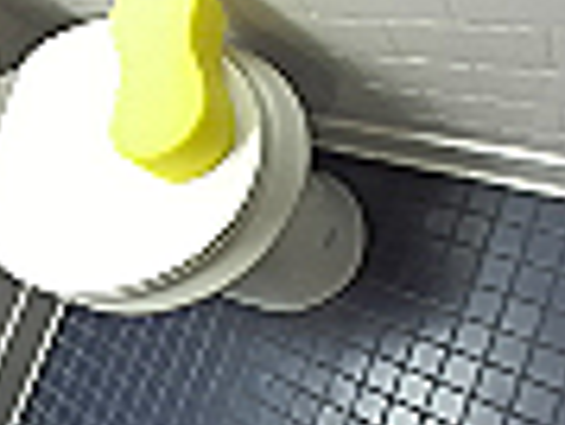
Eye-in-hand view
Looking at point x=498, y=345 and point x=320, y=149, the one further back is point x=320, y=149.
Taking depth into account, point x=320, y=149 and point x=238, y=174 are five hundred twenty-nine millimetres apart.
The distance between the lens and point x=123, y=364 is one thousand one hundred forty-seven millimetres.
